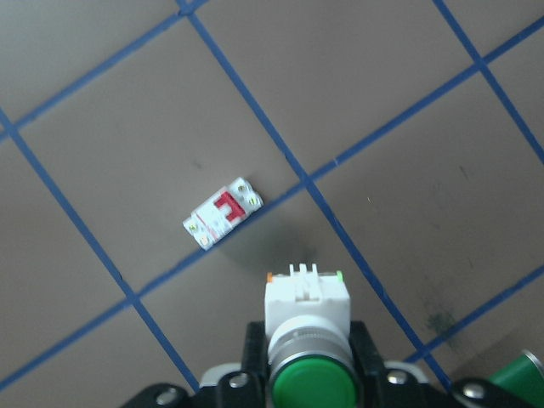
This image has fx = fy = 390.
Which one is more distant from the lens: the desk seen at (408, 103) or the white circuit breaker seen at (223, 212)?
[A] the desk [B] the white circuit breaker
[A] the desk

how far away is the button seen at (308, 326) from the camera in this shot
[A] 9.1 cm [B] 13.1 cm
[B] 13.1 cm

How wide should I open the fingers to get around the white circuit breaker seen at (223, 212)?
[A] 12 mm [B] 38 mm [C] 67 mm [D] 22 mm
[B] 38 mm

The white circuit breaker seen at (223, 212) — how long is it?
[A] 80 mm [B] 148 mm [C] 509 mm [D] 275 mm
[A] 80 mm

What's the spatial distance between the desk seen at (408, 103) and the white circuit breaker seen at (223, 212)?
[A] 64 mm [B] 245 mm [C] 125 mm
[B] 245 mm

